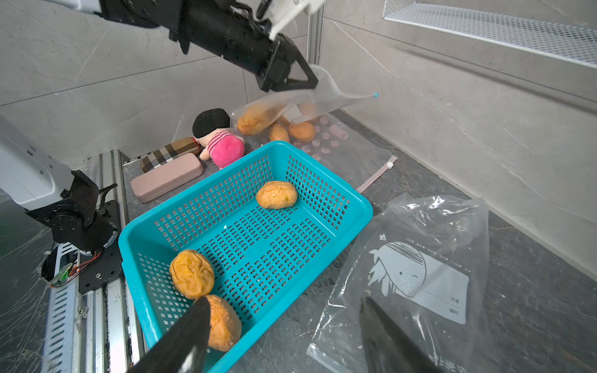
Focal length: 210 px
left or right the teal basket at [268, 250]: left
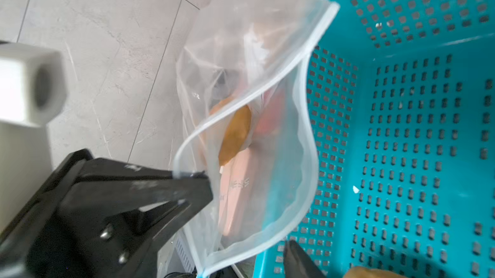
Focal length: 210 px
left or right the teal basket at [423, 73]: right
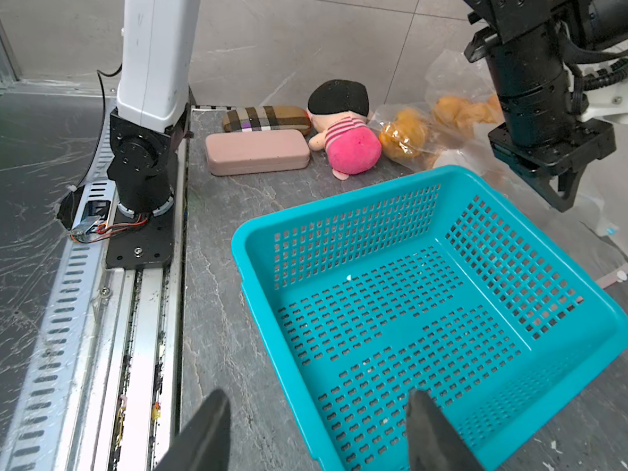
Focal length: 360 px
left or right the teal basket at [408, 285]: right
